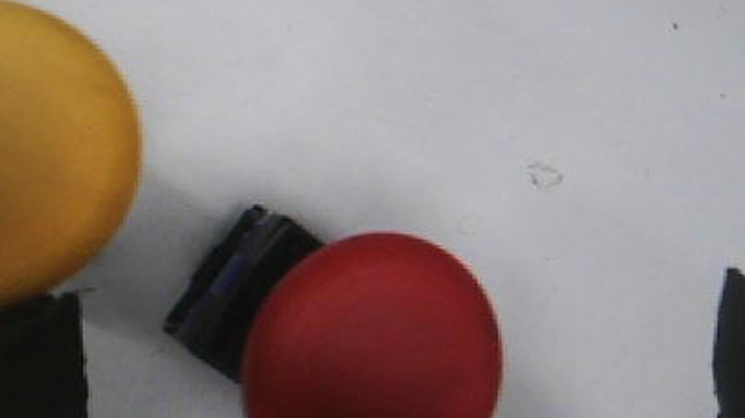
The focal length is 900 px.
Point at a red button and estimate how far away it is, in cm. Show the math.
Location: (371, 367)
Edge pixels: (245, 390), (500, 354)
Size in the image = sqrt((500 - 245)**2 + (390 - 354)**2) = 258 px
True size ~ 3.8 cm
Distance from the camera = focal length * true size / size in the image = 900 * 3.8 / 258 = 13.3 cm
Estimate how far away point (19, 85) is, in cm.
11.3
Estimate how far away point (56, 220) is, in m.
0.114
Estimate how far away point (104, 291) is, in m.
0.186
